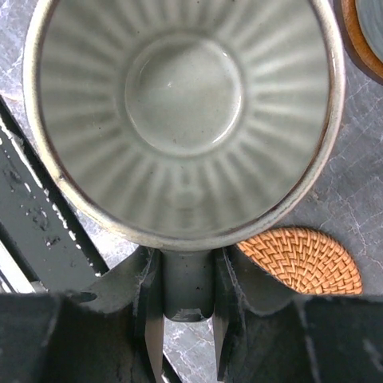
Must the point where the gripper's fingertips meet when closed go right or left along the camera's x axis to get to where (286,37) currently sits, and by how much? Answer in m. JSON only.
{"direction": "right", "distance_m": 0.031}

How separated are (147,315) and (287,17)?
95 millimetres

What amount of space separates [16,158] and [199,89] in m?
0.142

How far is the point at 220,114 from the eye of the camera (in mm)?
134

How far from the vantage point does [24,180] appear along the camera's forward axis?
22.0 centimetres

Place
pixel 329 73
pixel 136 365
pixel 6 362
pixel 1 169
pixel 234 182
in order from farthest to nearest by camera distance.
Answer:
pixel 1 169
pixel 234 182
pixel 329 73
pixel 136 365
pixel 6 362

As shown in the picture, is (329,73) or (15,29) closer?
(329,73)

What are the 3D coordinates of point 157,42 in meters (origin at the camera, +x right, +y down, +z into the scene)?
(-0.013, -0.056, 0.129)

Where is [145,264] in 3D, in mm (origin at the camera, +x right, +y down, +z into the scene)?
(-13, 21, 98)

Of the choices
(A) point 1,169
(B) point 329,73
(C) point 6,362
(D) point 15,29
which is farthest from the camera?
(A) point 1,169

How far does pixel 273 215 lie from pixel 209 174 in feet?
0.117

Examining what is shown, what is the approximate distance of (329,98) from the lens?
99mm

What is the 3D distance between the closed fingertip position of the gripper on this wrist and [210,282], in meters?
0.035

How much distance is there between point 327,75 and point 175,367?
22.9 centimetres

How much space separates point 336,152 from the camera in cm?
20.7

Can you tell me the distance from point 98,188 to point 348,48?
162 millimetres

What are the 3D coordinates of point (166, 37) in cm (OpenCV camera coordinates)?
(-0.9, -5.8, 12.9)

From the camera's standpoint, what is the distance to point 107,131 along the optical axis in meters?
0.123

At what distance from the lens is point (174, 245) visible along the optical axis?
104 mm

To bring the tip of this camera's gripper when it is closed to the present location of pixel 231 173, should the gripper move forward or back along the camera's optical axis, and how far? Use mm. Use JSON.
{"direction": "back", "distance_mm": 24}

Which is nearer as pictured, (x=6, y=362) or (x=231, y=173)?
(x=6, y=362)

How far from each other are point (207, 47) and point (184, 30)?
0.033ft

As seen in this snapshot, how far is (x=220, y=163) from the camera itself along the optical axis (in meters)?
0.131

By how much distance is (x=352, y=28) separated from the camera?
0.596ft

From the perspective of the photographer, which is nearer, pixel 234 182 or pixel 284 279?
pixel 234 182

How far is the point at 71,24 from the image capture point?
102 mm

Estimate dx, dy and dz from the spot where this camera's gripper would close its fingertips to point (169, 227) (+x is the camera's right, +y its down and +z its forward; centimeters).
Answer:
(-0.6, -0.6, -3.8)
